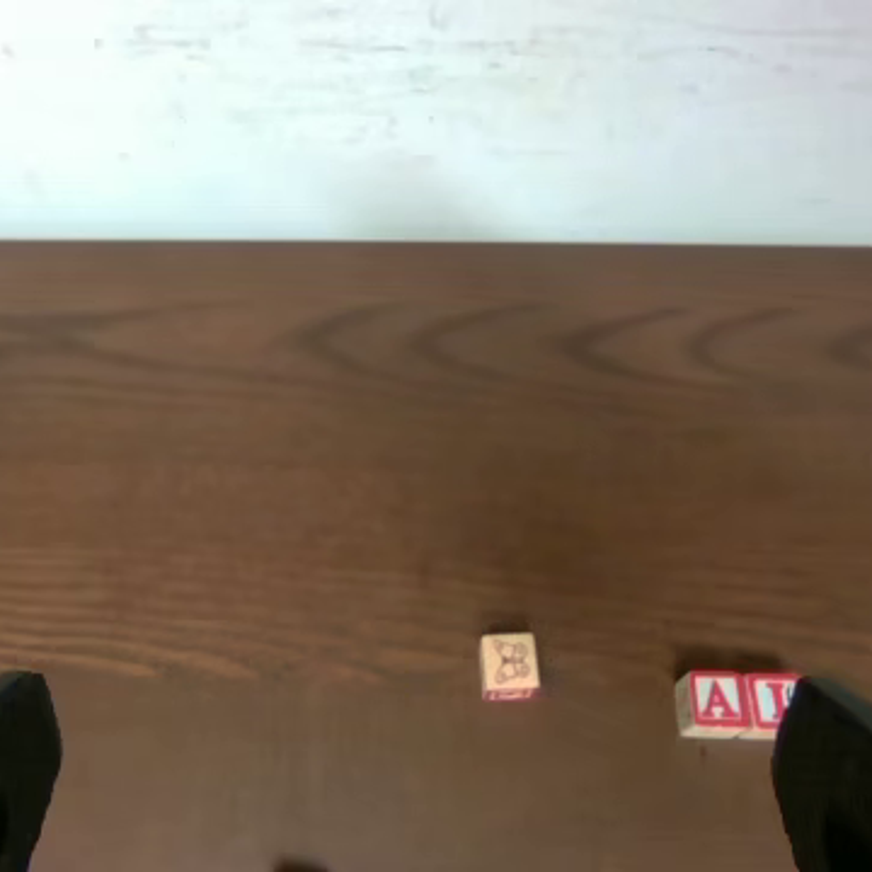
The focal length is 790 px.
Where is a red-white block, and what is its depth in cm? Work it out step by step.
Pixel: (708, 691)
Edge pixels: (677, 704), (744, 704)
Span in pixels = 744 - 677 = 67 px
True span ≈ 3.5 cm
Distance from the camera = focal length * true span / span in pixels = 790 * 3.5 / 67 = 41.3 cm
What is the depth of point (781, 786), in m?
0.095
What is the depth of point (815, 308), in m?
0.602
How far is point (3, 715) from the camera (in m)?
0.084
